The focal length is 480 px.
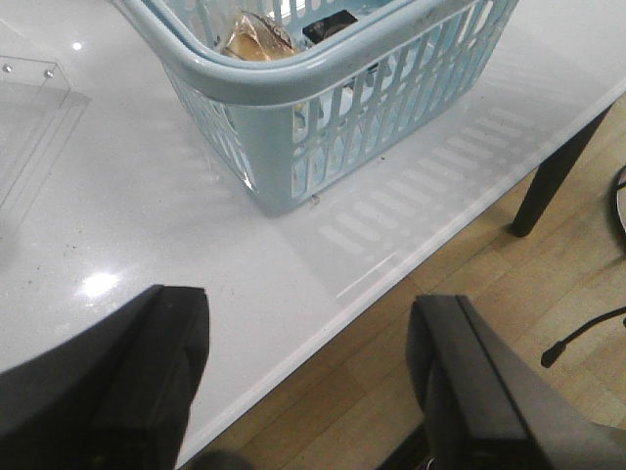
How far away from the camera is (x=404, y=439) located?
3.460 ft

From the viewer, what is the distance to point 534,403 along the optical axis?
0.252 ft

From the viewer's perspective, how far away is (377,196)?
1.368 ft

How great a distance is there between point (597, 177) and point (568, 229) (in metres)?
0.211

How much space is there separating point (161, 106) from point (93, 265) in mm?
171

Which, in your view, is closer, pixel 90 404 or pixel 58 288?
pixel 90 404

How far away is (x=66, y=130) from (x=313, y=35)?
9.94 inches

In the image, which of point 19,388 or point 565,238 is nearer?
point 19,388

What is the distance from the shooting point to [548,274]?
1242 millimetres

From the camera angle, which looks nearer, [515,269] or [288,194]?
[288,194]

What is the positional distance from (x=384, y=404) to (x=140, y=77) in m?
0.894

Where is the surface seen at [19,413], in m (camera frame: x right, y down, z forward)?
(-0.040, 0.027, 0.066)

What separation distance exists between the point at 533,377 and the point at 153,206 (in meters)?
0.375

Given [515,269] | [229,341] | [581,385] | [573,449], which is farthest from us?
[515,269]

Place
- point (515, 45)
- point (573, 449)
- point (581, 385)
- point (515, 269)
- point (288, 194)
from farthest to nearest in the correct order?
point (515, 269), point (581, 385), point (515, 45), point (288, 194), point (573, 449)

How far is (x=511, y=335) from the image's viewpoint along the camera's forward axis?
1.162m

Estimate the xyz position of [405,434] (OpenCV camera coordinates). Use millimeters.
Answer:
(201, 483, 1058)

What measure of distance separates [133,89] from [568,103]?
1.401ft

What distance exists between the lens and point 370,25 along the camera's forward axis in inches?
10.26

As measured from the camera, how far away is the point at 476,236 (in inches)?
51.01

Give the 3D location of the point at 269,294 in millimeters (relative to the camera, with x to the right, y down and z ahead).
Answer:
(-34, 63, 372)

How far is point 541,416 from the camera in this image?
74mm

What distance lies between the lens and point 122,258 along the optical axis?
0.388 meters
